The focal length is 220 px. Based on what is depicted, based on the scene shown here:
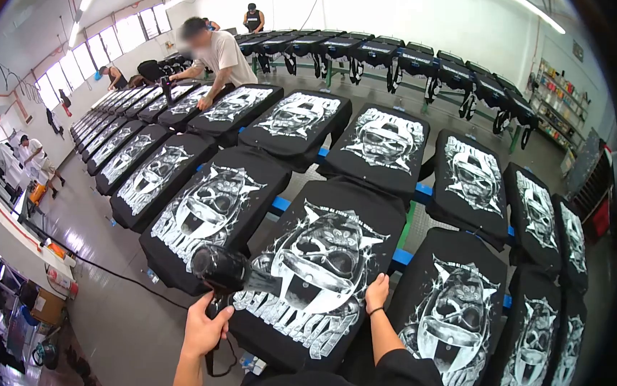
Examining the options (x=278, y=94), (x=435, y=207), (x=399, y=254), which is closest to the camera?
(x=399, y=254)

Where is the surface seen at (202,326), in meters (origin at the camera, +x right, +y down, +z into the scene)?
(-0.177, 0.230, 0.297)

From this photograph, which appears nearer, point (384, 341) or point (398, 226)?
point (384, 341)

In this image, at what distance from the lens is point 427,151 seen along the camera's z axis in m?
2.55

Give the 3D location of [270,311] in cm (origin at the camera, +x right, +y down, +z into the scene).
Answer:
(-10.6, 34.3, 57.2)

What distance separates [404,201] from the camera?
32.77 inches

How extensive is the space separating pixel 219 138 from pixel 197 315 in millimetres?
1042

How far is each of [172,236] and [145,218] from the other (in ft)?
0.75

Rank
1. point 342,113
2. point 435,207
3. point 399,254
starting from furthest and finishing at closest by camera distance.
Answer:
point 342,113, point 435,207, point 399,254

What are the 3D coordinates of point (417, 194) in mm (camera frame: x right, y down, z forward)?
(468, 4, 866)

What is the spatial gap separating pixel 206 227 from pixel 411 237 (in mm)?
1405

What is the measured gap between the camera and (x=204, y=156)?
1.05 meters

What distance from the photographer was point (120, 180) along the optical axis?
40.11 inches

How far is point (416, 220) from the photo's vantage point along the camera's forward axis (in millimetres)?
1716

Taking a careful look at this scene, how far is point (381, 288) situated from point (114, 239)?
2.28 metres

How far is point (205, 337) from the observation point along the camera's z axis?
0.29 meters

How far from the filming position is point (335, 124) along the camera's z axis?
4.048 feet

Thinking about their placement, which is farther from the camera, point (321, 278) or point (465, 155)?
point (465, 155)

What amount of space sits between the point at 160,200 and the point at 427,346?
1210mm

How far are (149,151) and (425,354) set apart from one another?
5.695 ft

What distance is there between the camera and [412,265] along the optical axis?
64.6 cm

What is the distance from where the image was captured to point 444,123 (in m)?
2.67

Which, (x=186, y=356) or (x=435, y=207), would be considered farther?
(x=435, y=207)
